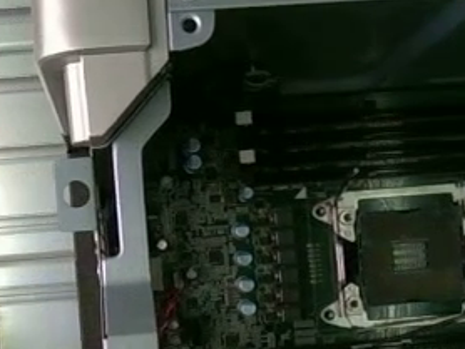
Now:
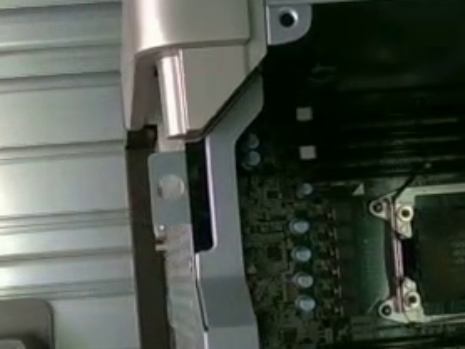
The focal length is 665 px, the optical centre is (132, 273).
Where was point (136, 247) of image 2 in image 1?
[77, 252]
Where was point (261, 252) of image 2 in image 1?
[203, 257]
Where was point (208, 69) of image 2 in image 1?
[110, 75]
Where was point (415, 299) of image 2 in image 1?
[357, 304]
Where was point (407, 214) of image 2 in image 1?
[349, 218]
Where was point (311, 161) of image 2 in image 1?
[251, 165]
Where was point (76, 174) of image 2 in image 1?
[20, 178]
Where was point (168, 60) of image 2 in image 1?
[72, 67]
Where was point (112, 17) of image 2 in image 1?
hidden
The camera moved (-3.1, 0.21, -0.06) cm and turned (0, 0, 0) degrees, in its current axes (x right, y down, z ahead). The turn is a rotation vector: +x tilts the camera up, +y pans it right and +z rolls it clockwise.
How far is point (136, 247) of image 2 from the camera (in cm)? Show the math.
Same point in image 1: (77, 252)
Lens distortion: small
Corrected for the turn = (77, 252) rotated by (0, 0, 0) degrees = (77, 252)
Shift in x = 77 - 136 = -59 px
Pixels from centre = 77 - 132 = -55 px
Depth = (focal length * move right - pixels from centre * move ahead) / shift = (665 * (-3.1) - (-55) * (-0.06)) / (-59) = (-2061.5 - 3.3) / (-59) = -2064.8 / (-59) = 35.0 cm
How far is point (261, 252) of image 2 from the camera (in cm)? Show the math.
Same point in image 1: (203, 257)
Lens distortion: small
Corrected for the turn = (203, 257) rotated by (0, 0, 0) degrees = (203, 257)
Shift in x = 203 - 261 = -58 px
Pixels from centre = 203 - 132 = 71 px
Depth = (focal length * move right - pixels from centre * move ahead) / shift = (665 * (-3.1) - 71 * (-0.06)) / (-58) = (-2061.5 - (-4.26)) / (-58) = -2057.24 / (-58) = 35.5 cm
